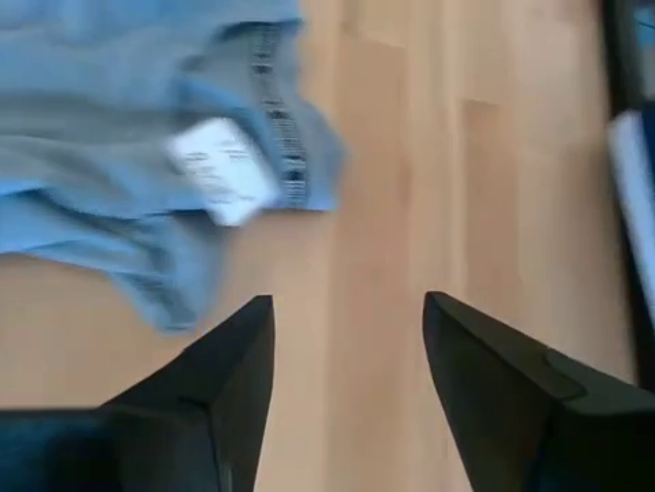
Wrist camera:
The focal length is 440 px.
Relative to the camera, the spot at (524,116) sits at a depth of 33.7 centimetres.
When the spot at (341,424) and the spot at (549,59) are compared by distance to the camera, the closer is the spot at (341,424).
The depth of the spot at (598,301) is 33.3 centimetres.
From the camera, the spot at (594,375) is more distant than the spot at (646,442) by 2.0 centimetres.
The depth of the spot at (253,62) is 24.4 centimetres.
